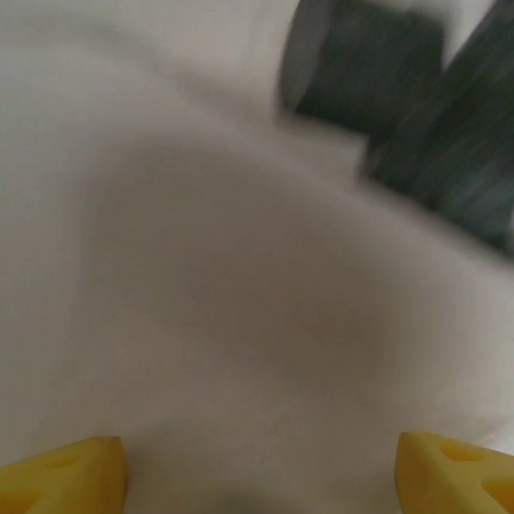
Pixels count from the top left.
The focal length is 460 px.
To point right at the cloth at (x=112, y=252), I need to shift 0.039m to the left and 0.027m up.
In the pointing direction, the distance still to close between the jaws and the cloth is 0.043m.
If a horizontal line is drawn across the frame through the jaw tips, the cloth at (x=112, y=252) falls above it.
